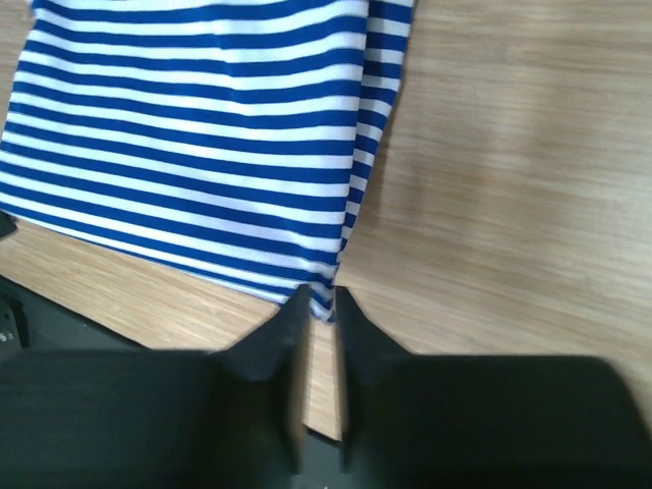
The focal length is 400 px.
**Question:** The point at <270, 201> to the point at <390, 253>, how far? (Unit: centimetres)
**Answer:** 5.7

**Question:** Tell me the distance between the camera and the point at <390, 253>. (Unit: centimetres)
**Answer:** 17.6

**Question:** Is the point at <60, 209> or is the point at <270, 201> the farther one from the camera?
**Answer:** point at <60, 209>

**Question:** What's the camera depth reading for the point at <295, 73>? (Unit: centimetres)
**Answer:** 15.3

